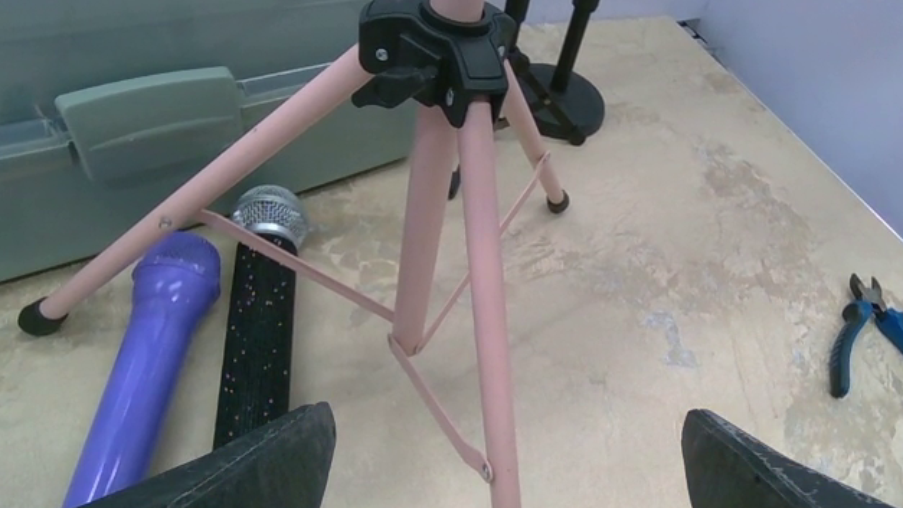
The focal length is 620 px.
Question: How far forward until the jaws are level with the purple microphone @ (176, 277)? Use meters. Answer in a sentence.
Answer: Along the gripper's pointing direction, the purple microphone @ (176, 277) lies ahead of the fingertips by 0.189m.

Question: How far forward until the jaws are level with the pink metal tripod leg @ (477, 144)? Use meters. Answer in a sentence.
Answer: Along the gripper's pointing direction, the pink metal tripod leg @ (477, 144) lies ahead of the fingertips by 0.121m.

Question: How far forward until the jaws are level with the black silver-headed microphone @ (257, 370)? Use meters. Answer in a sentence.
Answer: Along the gripper's pointing direction, the black silver-headed microphone @ (257, 370) lies ahead of the fingertips by 0.139m.

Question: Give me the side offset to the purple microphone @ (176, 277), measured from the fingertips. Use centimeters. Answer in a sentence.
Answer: The side offset from the fingertips to the purple microphone @ (176, 277) works out to 21.4cm left.

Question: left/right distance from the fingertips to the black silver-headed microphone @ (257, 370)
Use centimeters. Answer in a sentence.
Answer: Centering the tool tip on the black silver-headed microphone @ (257, 370) calls for a sideways translation of 15.8cm left.

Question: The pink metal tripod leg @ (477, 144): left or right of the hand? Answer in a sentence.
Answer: With the gripper as reference, the pink metal tripod leg @ (477, 144) sits to the left.

